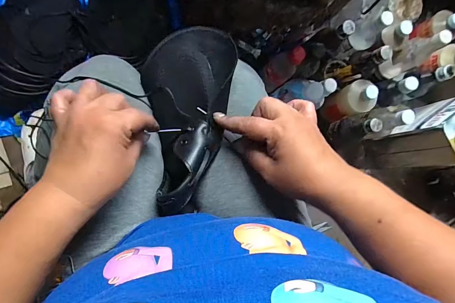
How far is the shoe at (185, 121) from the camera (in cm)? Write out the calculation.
Opposite edges: (197, 26), (160, 215)
Physical size across the view ≈ 22.4 cm
Size in the image = sqrt((197 - 160)^2 + (215 - 26)^2) = 193 px
Focal length ≈ 300 px
Depth = focal length * physical size / size in the image = 300 * 22.4 / 193 = 34.8 cm
